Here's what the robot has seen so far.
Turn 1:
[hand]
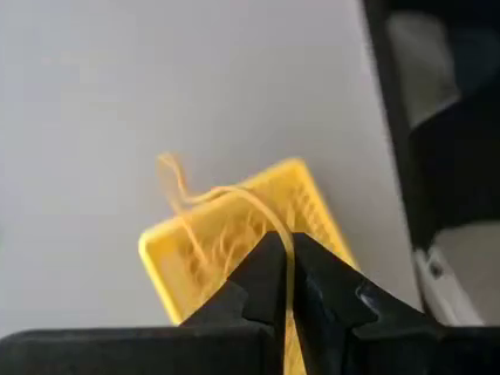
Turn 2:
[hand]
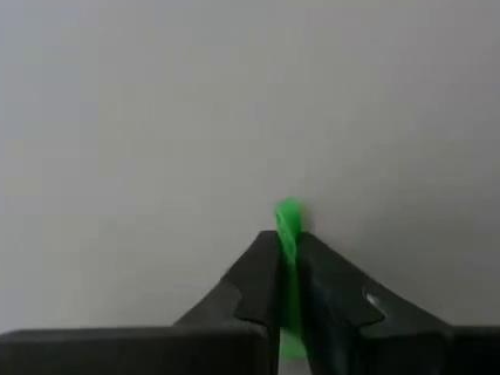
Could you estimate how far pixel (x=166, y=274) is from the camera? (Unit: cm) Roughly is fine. 11
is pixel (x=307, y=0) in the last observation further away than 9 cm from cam Yes.
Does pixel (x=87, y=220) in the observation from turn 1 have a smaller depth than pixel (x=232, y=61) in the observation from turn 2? No.
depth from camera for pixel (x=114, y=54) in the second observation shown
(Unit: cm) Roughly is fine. 13
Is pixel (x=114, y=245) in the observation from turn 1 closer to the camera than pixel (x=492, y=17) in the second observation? No.
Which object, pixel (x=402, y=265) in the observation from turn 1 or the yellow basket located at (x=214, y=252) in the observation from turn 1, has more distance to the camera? pixel (x=402, y=265) in the observation from turn 1
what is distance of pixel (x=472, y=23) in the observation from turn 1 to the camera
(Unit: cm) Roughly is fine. 31
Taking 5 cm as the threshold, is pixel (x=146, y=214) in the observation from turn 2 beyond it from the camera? Yes.
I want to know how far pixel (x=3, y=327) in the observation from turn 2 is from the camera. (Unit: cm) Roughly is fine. 12
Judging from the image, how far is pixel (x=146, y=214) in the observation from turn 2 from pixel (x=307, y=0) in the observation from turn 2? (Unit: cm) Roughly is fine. 8
